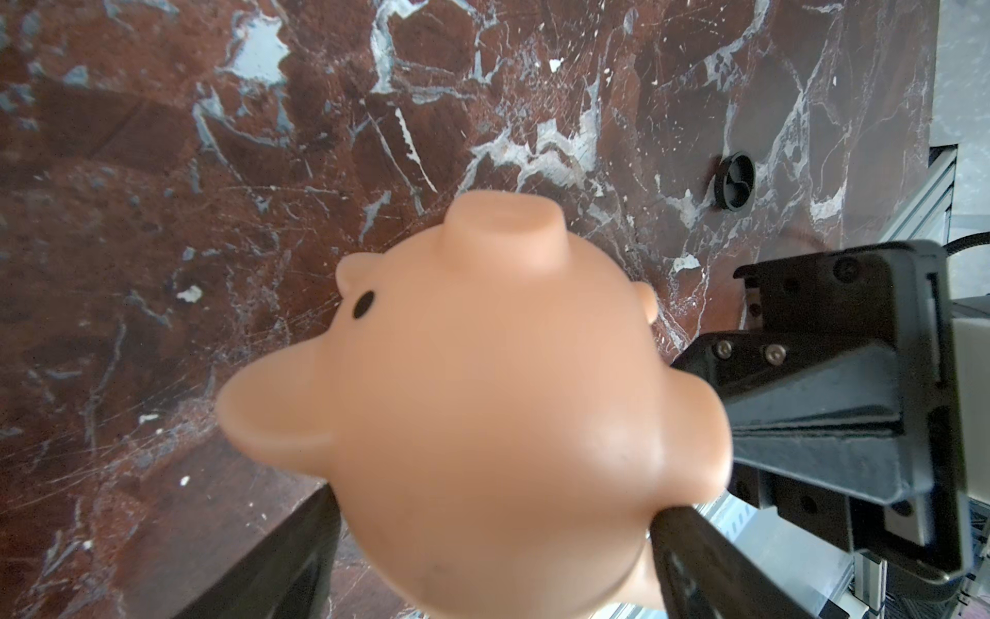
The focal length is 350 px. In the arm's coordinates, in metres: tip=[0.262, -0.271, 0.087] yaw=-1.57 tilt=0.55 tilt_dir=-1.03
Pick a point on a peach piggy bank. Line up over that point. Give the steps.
Peach piggy bank: at (483, 429)
Where the gripper would land: (493, 504)
Offset right in the image ~ -0.013 m
Offset up in the image ~ 0.033 m
Image right, in the arm's axes = (cos(yaw), sin(yaw)) = (cos(-1.57), sin(-1.57)) = (0.001, -1.000)
Image up, in the arm's axes = (-sin(yaw), cos(yaw)) = (1.000, 0.001)
Move = offset right * image right + offset up * image up = -0.013 * (0.001, -1.000) + 0.033 * (1.000, 0.001) = (0.033, 0.013) m
Target = tip + move = (0.262, -0.271) + (0.033, 0.013) = (0.295, -0.258) m
Distance to move = sqrt(0.033**2 + 0.013**2) = 0.035 m
Already lined up (within 0.02 m)? 0.035 >= 0.02, so no
